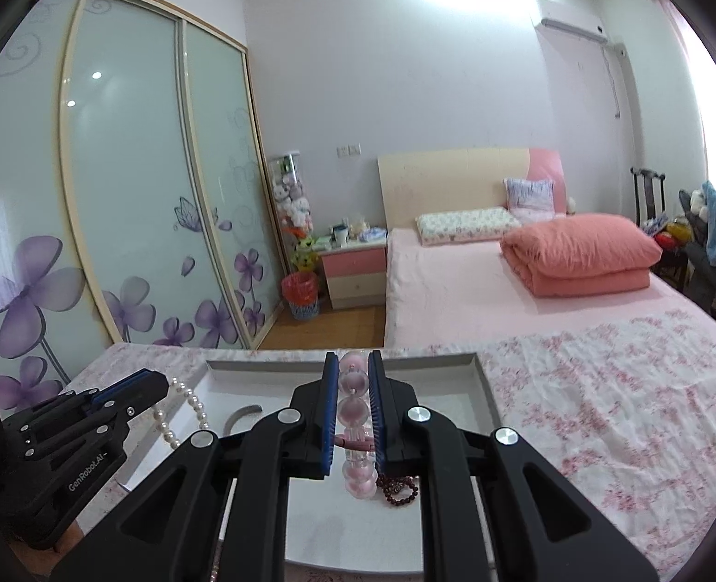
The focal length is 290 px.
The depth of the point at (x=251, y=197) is 6 feet.
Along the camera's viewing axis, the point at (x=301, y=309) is 6 feet out.
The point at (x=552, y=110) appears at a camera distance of 5 feet.
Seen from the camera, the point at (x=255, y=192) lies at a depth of 6 feet.
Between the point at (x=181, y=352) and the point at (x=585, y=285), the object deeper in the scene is the point at (x=585, y=285).
